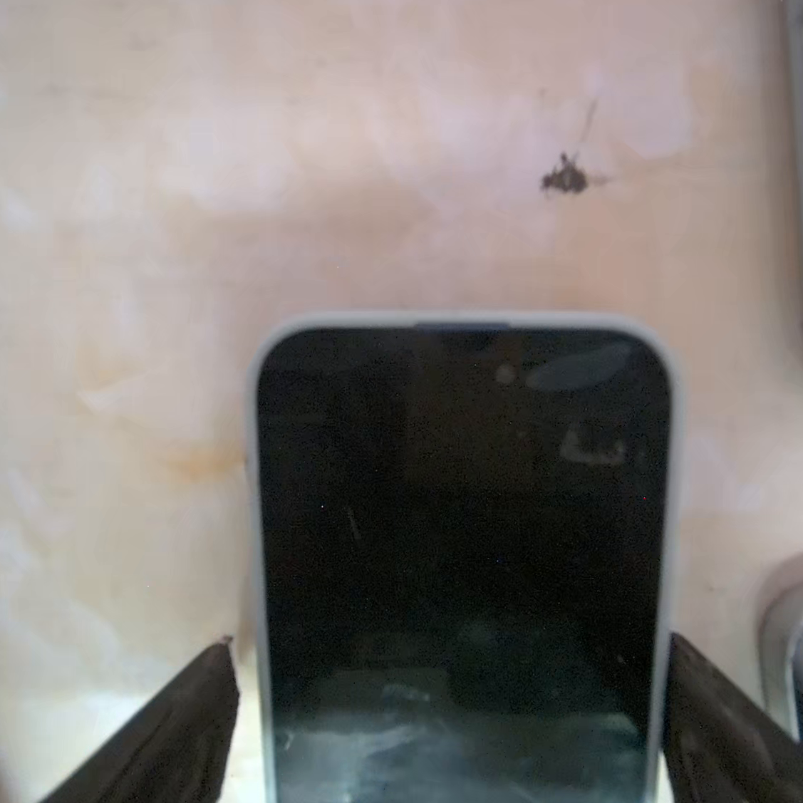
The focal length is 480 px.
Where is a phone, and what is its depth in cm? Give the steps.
Position in the image: (461, 449)
Endpoints: (255, 576), (665, 576)
Apparent span = 665 − 255 = 410 px
Physical span ≈ 7.0 cm
Distance from the camera = focal length × physical span / apparent span = 480 × 7.0 / 410 = 8.2 cm
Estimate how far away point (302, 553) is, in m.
0.08
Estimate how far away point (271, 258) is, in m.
0.09
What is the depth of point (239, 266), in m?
0.09
